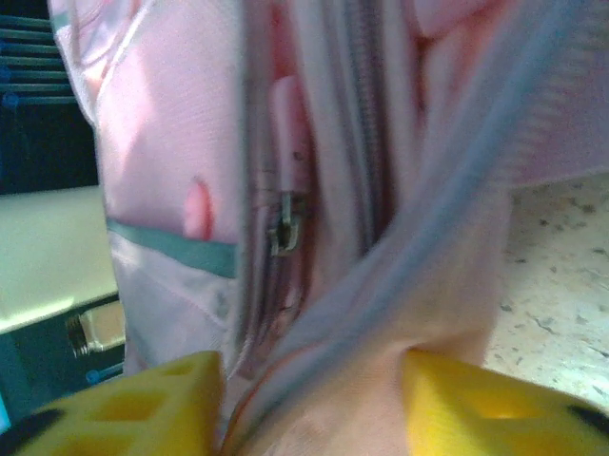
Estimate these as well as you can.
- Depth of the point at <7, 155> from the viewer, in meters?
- 0.518 meters.
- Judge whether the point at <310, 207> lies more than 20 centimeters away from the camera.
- No.
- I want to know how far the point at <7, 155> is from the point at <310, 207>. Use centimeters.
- 59.2 centimeters.
